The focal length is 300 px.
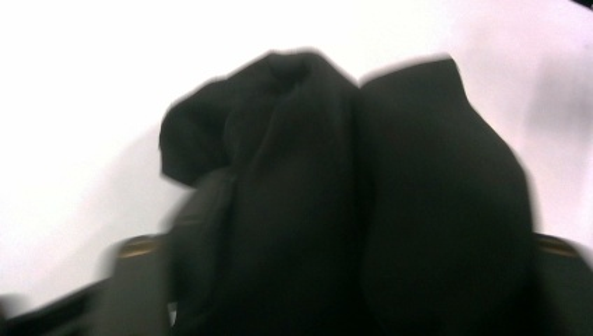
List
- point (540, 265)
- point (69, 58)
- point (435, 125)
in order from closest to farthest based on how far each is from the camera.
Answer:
1. point (540, 265)
2. point (435, 125)
3. point (69, 58)

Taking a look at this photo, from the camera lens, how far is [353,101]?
4.27 inches

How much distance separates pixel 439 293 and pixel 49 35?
27.0cm

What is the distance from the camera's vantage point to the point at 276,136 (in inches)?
3.97

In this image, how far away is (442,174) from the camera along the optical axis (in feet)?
0.267

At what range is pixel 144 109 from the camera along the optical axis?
0.608ft

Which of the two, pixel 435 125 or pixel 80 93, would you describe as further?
pixel 80 93

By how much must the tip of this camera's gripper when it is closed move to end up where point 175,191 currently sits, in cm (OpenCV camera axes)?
(-7.4, 0.6, 4.9)

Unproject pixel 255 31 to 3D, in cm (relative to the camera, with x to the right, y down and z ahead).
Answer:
(-3.2, -10.8, 24.0)

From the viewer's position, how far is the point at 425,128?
0.293ft

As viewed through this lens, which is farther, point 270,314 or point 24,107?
point 24,107

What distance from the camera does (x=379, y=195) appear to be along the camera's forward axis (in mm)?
85

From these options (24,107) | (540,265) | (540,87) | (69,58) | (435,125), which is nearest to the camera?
(540,265)

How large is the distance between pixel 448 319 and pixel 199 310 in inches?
2.38

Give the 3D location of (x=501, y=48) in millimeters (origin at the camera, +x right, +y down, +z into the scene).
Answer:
(194, -112, 283)

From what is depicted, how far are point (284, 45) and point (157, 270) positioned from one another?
0.210 m

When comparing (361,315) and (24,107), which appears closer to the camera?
(361,315)

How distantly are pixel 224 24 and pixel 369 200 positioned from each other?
211 mm

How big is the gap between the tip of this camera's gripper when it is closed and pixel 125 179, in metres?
0.112

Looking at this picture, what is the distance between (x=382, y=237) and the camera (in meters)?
0.080

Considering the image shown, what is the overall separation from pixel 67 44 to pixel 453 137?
243 millimetres

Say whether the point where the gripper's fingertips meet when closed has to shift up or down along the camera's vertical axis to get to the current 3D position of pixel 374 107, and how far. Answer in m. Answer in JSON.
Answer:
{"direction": "up", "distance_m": 0.026}

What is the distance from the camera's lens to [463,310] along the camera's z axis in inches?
2.75

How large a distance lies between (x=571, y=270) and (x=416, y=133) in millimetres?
47

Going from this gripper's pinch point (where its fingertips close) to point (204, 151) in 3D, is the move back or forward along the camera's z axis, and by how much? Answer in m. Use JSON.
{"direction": "forward", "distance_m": 0.049}

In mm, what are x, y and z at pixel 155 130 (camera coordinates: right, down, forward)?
(-82, -22, 179)

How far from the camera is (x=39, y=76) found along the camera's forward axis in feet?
0.612
